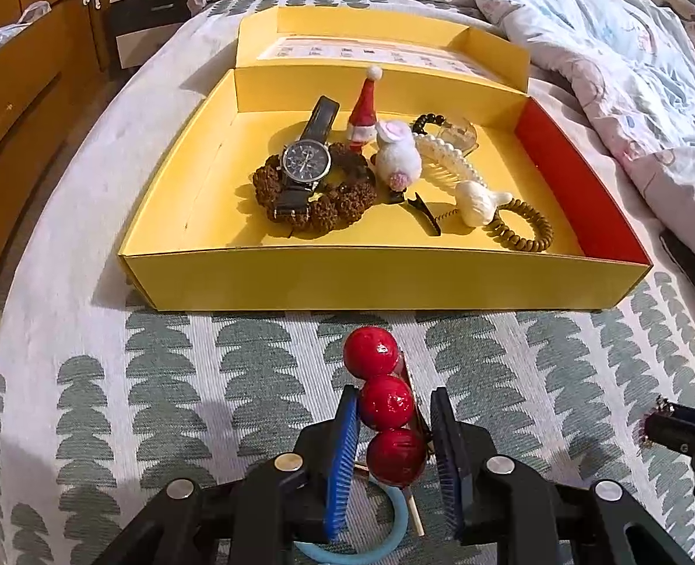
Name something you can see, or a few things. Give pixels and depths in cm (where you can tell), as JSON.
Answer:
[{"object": "pearl clip", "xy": [449, 156], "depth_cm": 27.0}, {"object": "coil hair tie", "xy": [522, 229]}, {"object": "watch", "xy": [304, 162], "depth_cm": 26.0}, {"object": "yellow box", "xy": [376, 276], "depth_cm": 18.7}, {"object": "red ball hairpin", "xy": [386, 401], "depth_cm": 10.4}]

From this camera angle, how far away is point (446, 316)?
0.739 feet

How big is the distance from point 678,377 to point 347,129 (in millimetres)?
369

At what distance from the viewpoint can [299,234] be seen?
0.788ft

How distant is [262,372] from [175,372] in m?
0.054

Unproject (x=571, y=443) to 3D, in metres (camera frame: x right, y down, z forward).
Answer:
(0.140, 0.102, 0.180)

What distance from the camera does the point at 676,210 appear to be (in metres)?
0.293

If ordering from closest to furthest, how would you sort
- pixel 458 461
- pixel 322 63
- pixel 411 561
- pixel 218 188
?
pixel 458 461 → pixel 411 561 → pixel 218 188 → pixel 322 63

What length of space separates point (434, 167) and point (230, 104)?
212 millimetres

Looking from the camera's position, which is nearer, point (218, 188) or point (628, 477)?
point (628, 477)

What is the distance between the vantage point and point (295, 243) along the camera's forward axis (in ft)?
0.776

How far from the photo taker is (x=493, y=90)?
0.329 metres

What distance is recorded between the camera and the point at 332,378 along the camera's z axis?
0.204 m

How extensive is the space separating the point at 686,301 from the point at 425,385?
33.1 centimetres

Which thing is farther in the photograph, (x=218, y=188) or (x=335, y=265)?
(x=218, y=188)

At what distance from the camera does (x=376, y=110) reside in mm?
356

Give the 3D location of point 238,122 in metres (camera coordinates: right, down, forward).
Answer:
(-0.116, -0.165, 0.337)

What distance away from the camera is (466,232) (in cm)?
24.9
